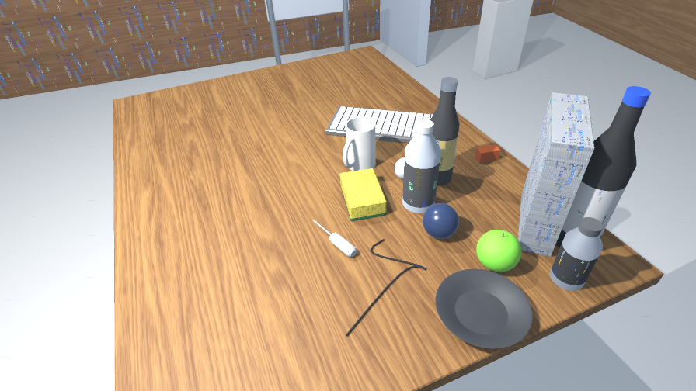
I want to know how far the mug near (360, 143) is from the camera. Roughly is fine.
92 cm
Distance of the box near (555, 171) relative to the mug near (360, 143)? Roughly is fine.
40 cm
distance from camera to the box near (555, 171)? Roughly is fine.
65 cm
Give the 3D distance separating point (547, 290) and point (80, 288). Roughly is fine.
181 cm
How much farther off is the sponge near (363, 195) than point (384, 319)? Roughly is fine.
17 cm
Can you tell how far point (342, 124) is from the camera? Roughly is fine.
110 cm
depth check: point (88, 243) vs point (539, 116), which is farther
Point (539, 116)
